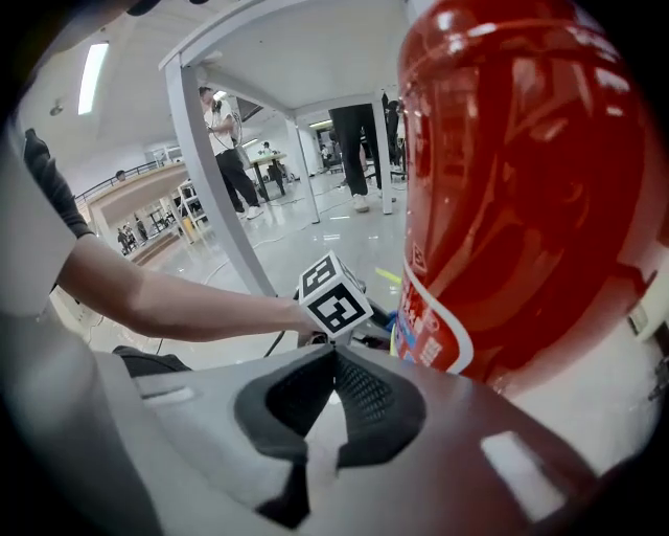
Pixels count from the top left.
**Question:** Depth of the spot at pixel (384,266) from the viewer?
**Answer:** 56.5 cm.

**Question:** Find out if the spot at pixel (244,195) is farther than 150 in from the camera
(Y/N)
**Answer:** N.

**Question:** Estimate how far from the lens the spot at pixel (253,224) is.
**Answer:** 147.4 cm.

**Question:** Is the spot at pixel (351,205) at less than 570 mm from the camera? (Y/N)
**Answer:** N.

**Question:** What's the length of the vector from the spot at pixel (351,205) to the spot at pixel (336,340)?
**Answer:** 127.5 cm.

